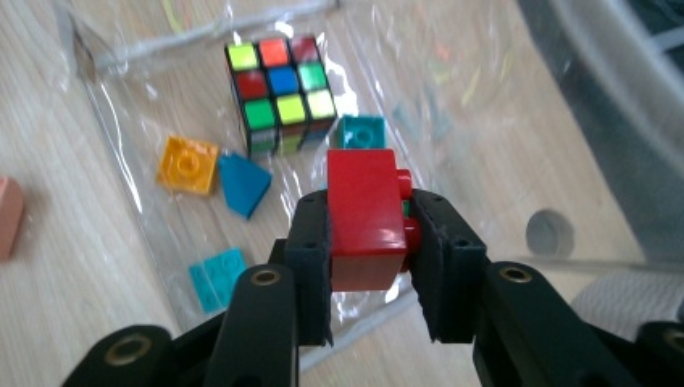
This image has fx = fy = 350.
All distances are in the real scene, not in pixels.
Input: What's the distance between pixel (639, 229) and pixel (289, 205)?
Output: 32.7 cm
Input: Check whether the distance from the camera to pixel (157, 47) is below 60 cm. Yes or no?
Output: Yes
Input: depth of pixel (286, 116)
Output: 20.2 cm
